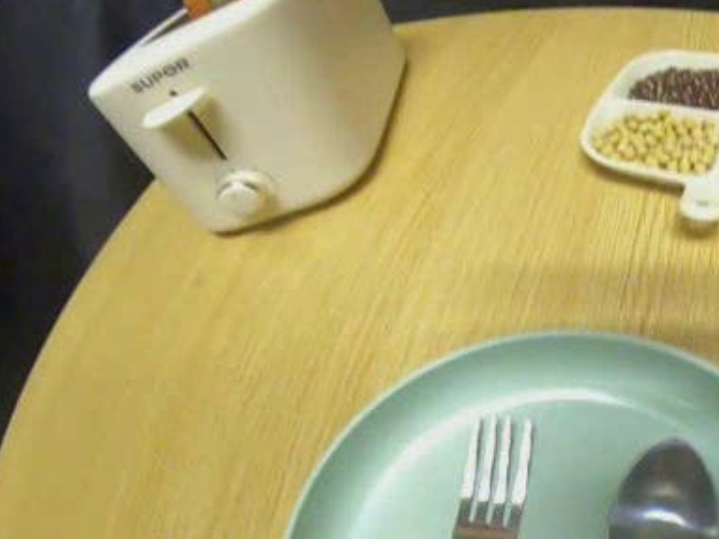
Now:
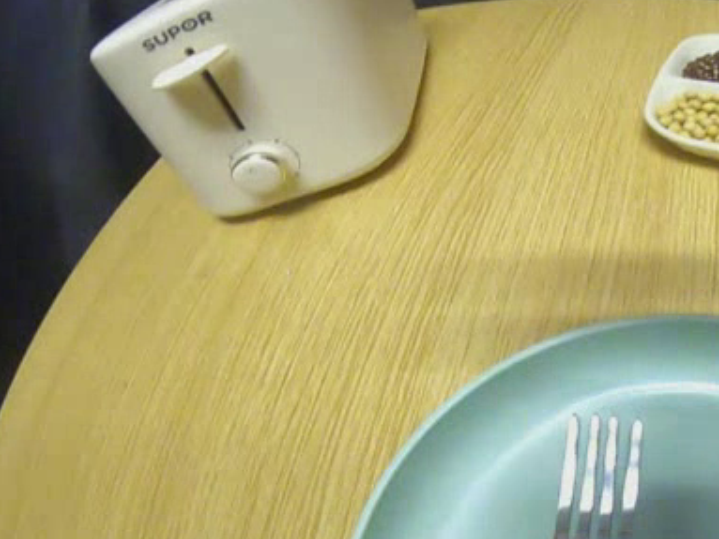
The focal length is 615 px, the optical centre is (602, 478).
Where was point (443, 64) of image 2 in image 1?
[418, 82]
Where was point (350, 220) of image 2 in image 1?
[322, 236]
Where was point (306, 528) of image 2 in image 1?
[268, 507]
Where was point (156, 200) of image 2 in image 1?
[157, 212]
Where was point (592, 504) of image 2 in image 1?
[488, 494]
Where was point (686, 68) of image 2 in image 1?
[632, 88]
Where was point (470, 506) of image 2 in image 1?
[391, 491]
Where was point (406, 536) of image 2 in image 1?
[338, 515]
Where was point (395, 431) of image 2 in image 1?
[342, 427]
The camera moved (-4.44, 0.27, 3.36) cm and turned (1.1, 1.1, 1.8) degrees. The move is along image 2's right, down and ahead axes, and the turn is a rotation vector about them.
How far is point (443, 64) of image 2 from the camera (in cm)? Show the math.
Same point in image 1: (418, 82)
Lens distortion: too large to triangulate
Depth by eye ~ 33.8 cm
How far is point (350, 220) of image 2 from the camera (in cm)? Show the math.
Same point in image 1: (322, 236)
Lens distortion: too large to triangulate
Depth by eye ~ 27.7 cm
